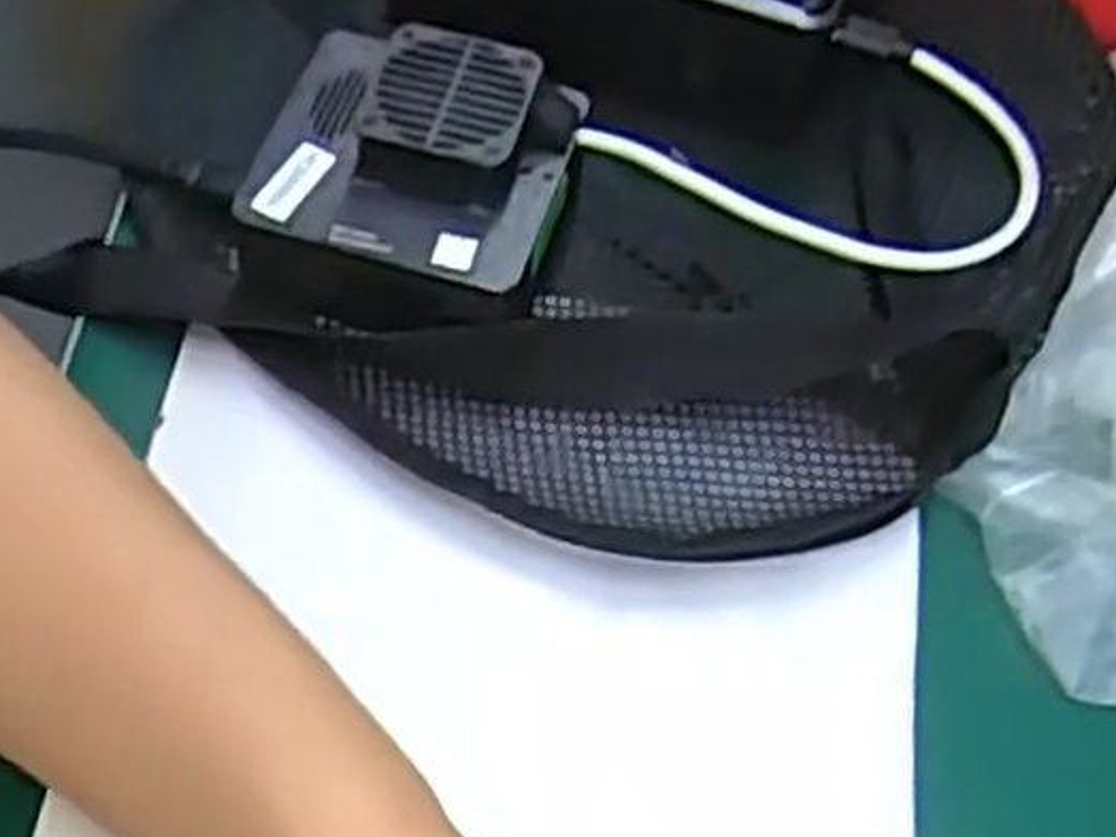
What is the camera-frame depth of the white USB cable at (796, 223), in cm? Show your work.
Edges: (573, 136), (1039, 203)
True span across the line of sight ≈ 11.9 cm
Span in pixels = √((1039 - 573)² + (203 - 136)²) = 471 px
Focal length ≈ 1570 px
Depth = focal length × true span / span in pixels = 1570 × 11.9 / 471 = 39.7 cm
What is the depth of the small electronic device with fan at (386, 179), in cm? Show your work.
Edges: (276, 115), (563, 202)
True span across the line of sight ≈ 7.7 cm
Span in pixels = √((563 - 276)² + (202 - 115)²) = 300 px
Depth = focal length × true span / span in pixels = 1570 × 7.7 / 300 = 40.3 cm
